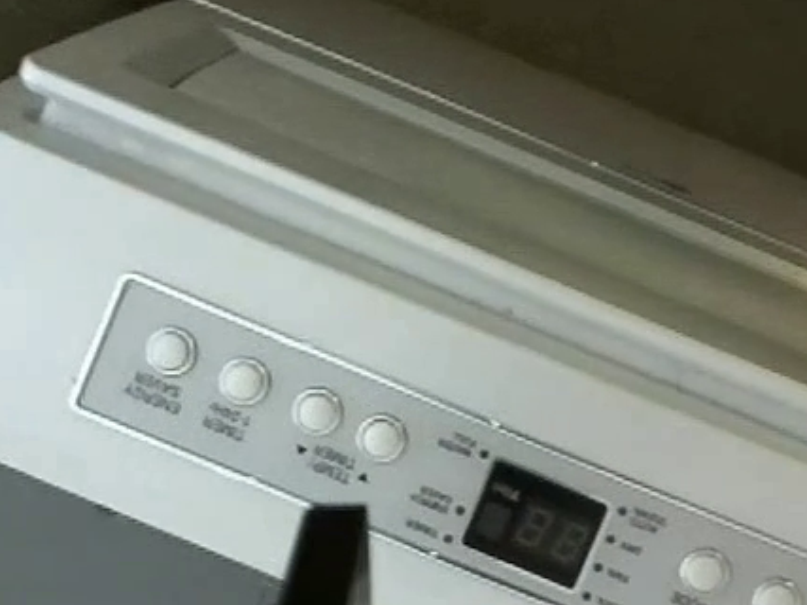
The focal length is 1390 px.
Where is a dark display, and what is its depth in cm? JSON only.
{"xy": [533, 518], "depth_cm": 45.5}
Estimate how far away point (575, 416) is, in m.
0.453
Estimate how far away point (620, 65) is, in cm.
123.7
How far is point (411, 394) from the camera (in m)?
0.452
